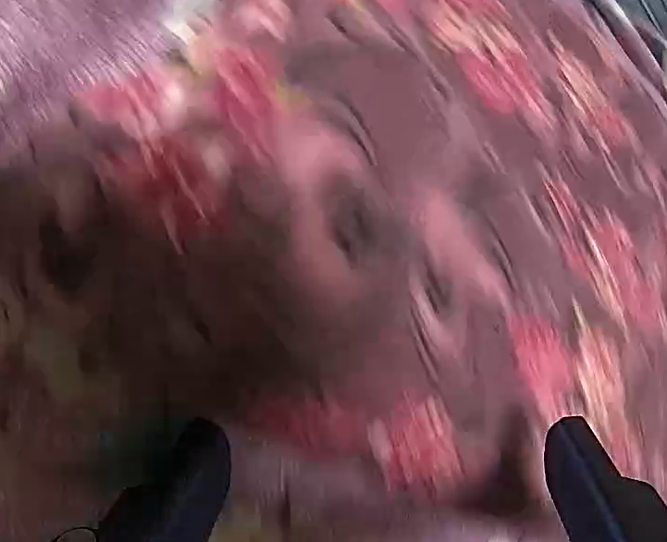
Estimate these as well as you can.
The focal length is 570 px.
| the spot at pixel (38, 219) range from camera | 96 millimetres. |
| lens-to-spot at pixel (125, 153) distance | 106 millimetres. |
| 3D distance between the spot at pixel (47, 275) and the spot at pixel (125, 153) | 28 millimetres. |
| depth to the spot at pixel (66, 23) | 112 millimetres. |
| dist the spot at pixel (44, 55) to the spot at pixel (35, 140) | 23 millimetres. |
| distance camera to the spot at pixel (35, 140) | 98 millimetres. |
